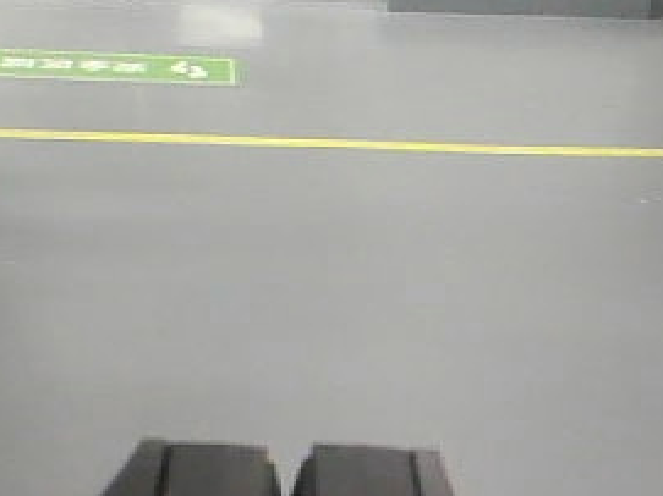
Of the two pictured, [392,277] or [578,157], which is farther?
[578,157]

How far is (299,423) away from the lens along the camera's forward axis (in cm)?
186.1

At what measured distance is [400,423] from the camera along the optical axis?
1890 mm

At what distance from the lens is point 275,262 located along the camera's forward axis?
2.41 meters

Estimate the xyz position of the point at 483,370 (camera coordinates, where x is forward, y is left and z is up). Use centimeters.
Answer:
(207.3, -25.7, -20.8)

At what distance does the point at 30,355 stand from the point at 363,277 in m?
0.69

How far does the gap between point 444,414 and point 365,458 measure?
183.6cm

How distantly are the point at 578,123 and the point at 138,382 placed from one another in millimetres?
1868

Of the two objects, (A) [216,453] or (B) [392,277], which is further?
(B) [392,277]

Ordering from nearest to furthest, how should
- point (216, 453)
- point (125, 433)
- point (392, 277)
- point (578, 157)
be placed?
1. point (216, 453)
2. point (125, 433)
3. point (392, 277)
4. point (578, 157)

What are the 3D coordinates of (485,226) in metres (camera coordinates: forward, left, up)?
(2.666, -0.335, 0.049)

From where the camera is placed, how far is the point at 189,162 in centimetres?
291.0

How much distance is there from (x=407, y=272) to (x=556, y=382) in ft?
1.50

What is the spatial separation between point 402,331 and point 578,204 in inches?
32.56

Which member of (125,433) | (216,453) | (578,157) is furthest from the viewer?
(578,157)

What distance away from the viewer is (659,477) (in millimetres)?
1818

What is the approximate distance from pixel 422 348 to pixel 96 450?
2.109ft

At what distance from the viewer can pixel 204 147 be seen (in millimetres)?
3015

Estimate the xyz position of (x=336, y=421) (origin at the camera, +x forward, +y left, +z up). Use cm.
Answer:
(187.9, -0.7, -27.0)

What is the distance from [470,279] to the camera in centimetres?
241.2

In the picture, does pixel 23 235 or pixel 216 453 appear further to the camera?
pixel 23 235

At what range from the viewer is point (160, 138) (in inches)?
120.11

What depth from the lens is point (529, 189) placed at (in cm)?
290.1
